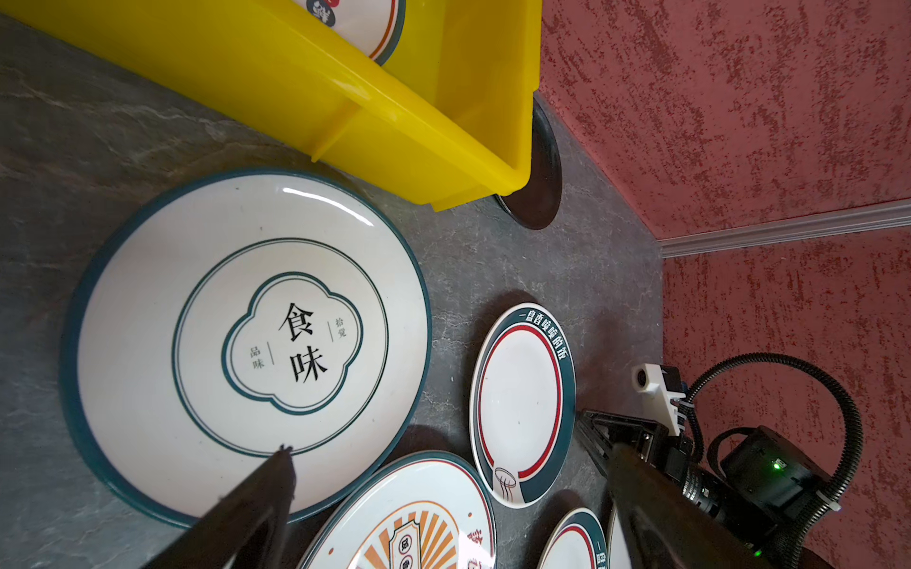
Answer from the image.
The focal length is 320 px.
[request] Seen from the camera, does the plate seen at (523, 384) have to move closer or farther to get over to the yellow plastic bin seen at (441, 145)?
[reply] closer
[request] which way sideways does the plate seen at (523, 384) need to go in the picture to line up with the gripper?
[reply] left
[request] As seen in this image, should the gripper go down or up to get clear of the yellow plastic bin seen at (441, 145)?
[reply] down
[request] In screen terms, is the plate seen at (523, 384) up or down from the yellow plastic bin seen at (441, 145)?
[reply] down
